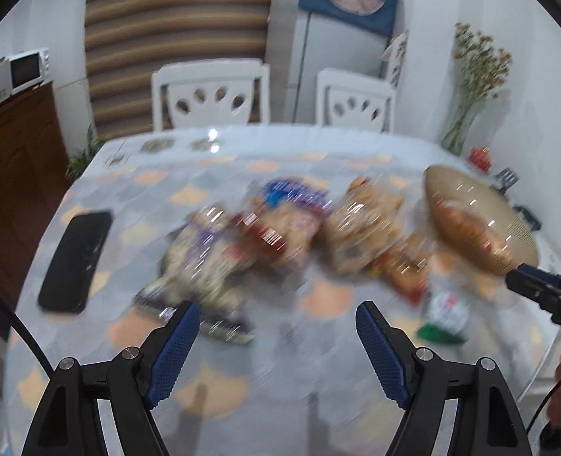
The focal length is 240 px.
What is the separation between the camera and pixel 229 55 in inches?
48.15

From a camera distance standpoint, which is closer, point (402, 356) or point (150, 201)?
point (402, 356)

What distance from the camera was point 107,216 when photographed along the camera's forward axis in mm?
252

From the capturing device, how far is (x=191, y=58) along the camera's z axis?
1159mm

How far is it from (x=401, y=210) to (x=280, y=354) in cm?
28.3

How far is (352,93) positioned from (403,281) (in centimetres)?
68.3

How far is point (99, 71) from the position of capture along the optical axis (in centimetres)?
97.7

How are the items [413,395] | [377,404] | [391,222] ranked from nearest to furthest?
[413,395], [377,404], [391,222]

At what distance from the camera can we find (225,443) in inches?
4.50

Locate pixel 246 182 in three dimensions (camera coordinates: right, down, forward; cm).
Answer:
(-4.8, -6.5, 34.4)

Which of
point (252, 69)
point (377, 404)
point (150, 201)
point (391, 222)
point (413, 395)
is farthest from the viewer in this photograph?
point (252, 69)

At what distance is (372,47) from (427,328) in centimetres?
123.5

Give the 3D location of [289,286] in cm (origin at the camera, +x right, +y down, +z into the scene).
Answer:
(0.8, 5.4, 22.3)

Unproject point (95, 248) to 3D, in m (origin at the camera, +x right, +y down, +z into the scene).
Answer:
(-0.205, 0.020, 0.214)

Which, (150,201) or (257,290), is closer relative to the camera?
(257,290)

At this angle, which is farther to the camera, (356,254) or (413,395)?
(356,254)

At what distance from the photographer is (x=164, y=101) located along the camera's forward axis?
22.99 inches

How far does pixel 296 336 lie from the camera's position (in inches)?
7.31

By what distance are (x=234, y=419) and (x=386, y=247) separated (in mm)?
194

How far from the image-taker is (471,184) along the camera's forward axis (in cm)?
35.5

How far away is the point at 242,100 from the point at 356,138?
1.173ft

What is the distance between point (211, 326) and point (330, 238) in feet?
0.42

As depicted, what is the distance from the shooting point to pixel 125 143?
1.484 ft
